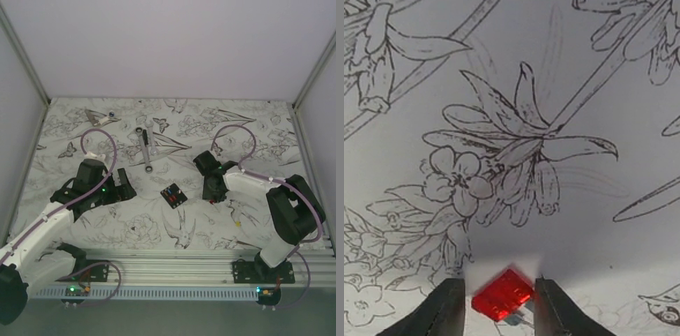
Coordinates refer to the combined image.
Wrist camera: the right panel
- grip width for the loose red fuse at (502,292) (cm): 1.4
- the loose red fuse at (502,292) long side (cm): 2.0
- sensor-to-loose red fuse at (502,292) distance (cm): 15.2
